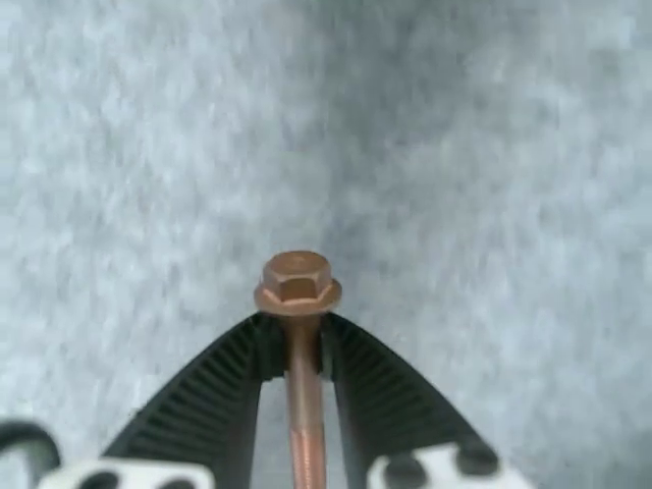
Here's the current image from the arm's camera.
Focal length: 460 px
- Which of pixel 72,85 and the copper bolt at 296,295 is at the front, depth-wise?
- the copper bolt at 296,295
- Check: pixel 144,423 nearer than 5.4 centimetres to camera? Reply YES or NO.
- NO
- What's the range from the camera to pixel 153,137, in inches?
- 6.7 inches
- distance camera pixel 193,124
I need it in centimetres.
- 16.9 centimetres
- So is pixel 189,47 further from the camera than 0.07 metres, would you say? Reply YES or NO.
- YES
